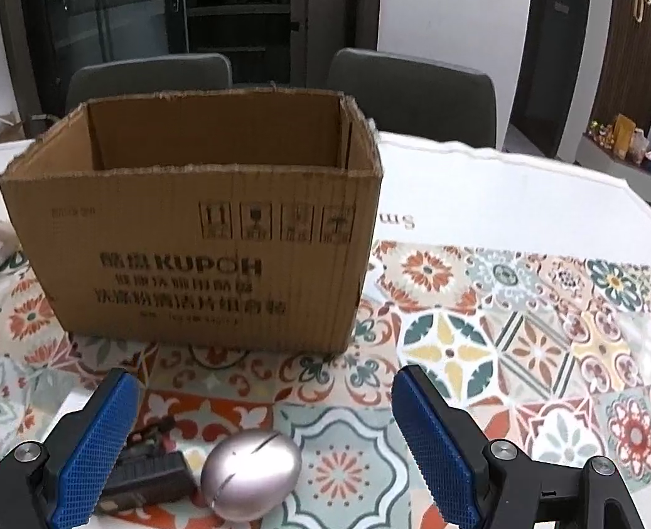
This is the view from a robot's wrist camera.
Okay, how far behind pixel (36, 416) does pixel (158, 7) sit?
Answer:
94.7 cm
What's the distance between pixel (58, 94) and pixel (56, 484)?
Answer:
189.1 cm
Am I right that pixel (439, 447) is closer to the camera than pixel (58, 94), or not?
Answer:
yep
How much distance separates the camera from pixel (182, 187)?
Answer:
17.9 cm
